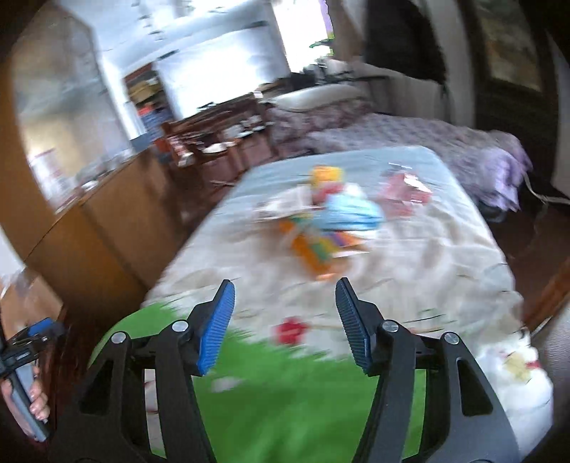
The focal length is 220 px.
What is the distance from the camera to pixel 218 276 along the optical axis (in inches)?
11.15

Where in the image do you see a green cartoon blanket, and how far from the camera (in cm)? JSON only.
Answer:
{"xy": [285, 399], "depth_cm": 13.1}

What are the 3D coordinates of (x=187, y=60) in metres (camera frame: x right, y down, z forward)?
(-1.573, -2.677, 2.481)

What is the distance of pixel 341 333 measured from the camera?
17.6 centimetres

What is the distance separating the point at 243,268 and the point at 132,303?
727mm

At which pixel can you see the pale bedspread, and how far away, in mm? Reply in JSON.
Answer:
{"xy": [428, 256], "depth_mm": 204}

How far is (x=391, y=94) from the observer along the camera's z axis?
1487 mm

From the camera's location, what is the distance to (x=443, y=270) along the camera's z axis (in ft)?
0.602

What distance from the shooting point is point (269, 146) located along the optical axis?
2.586m

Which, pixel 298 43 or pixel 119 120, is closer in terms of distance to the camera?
pixel 119 120

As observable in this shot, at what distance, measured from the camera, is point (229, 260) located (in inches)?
12.06

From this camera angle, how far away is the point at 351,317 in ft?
0.277

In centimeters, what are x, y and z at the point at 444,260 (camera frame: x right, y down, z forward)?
(17.2, 3.5, 19.1)

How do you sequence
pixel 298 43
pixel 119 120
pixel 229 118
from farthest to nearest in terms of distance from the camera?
pixel 298 43, pixel 229 118, pixel 119 120

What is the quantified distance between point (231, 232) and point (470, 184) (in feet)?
2.198

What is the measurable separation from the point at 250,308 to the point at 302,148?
132.8 centimetres

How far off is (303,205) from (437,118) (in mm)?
1551

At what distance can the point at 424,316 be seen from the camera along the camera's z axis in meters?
0.158

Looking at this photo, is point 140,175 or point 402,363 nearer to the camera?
point 402,363
